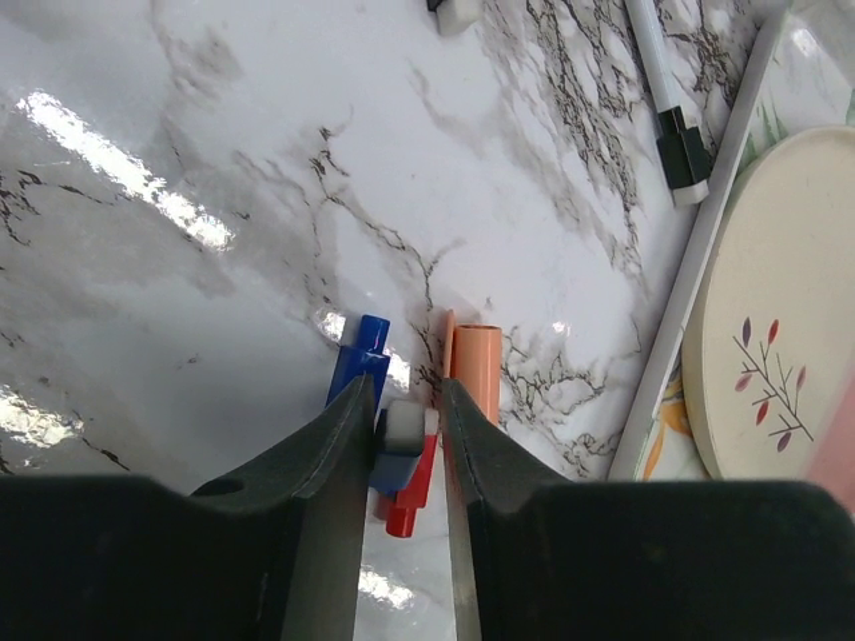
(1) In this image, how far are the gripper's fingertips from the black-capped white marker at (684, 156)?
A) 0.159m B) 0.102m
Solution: A
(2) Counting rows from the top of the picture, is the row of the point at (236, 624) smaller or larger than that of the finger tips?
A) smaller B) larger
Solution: B
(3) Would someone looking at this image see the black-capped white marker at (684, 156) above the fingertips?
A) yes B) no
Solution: A
